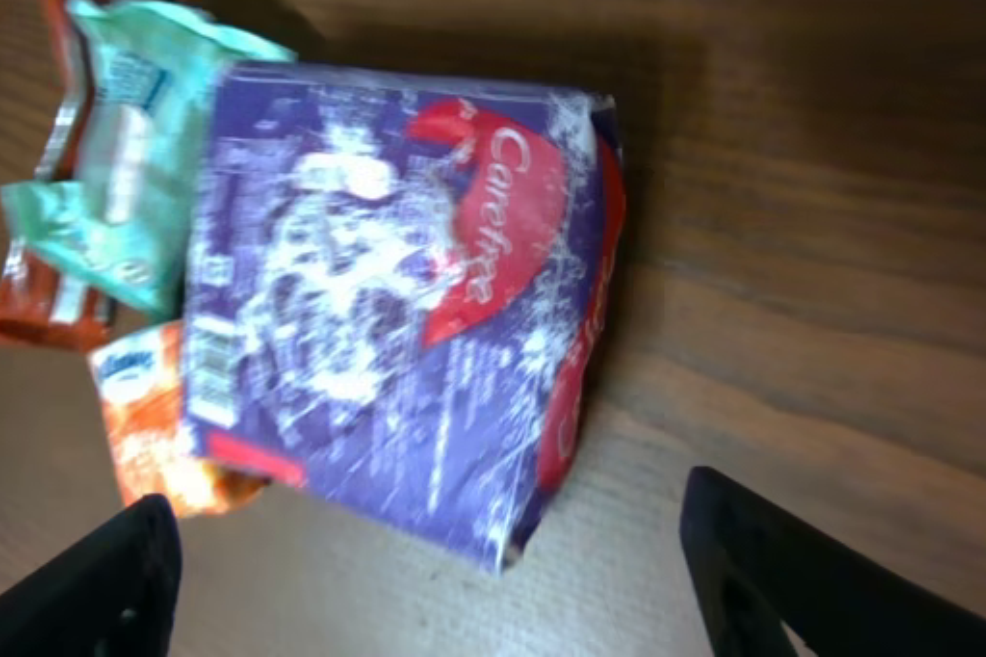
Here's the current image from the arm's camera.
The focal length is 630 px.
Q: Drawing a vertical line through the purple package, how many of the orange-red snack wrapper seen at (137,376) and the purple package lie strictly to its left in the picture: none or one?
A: one
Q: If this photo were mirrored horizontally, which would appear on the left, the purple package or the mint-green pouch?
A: the purple package
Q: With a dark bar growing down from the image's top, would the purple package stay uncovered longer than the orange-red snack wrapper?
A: no
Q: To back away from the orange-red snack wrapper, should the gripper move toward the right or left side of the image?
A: right
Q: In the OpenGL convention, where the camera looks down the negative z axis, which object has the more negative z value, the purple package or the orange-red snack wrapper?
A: the orange-red snack wrapper
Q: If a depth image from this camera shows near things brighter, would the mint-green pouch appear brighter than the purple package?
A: no
